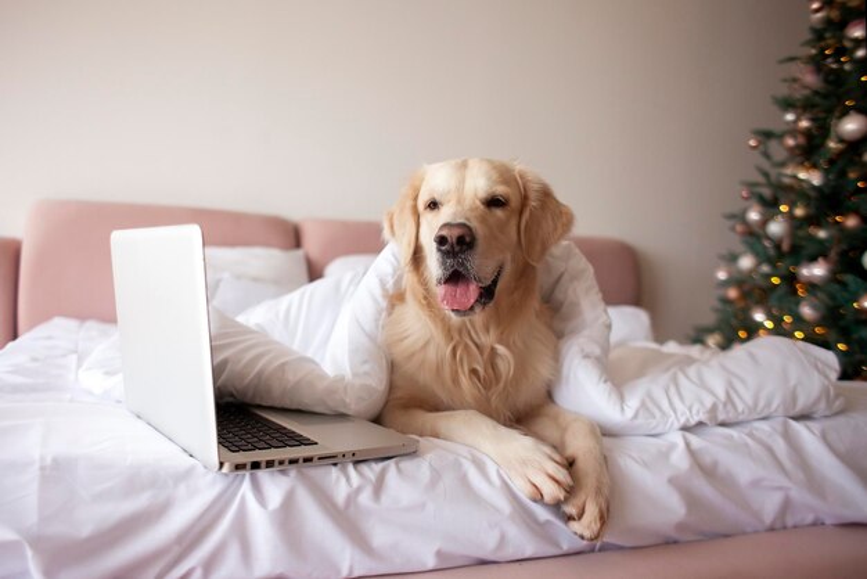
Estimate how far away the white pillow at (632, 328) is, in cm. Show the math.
Edge pixels: (610, 325), (652, 325)
Real span ≈ 17.8 cm
Apparent span = 652 - 610 = 42 px
Focal length ≈ 650 px
Distance from the camera = focal length * real span / apparent span = 650 * 17.8 / 42 = 275.5 cm
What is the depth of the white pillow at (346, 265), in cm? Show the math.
Edge pixels: (323, 269), (376, 257)
Real span ≈ 22.4 cm
Apparent span = sqrt((376 - 323)^2 + (269 - 257)^2) = 54 px
Distance from the camera = focal length * real span / apparent span = 650 * 22.4 / 54 = 269.6 cm
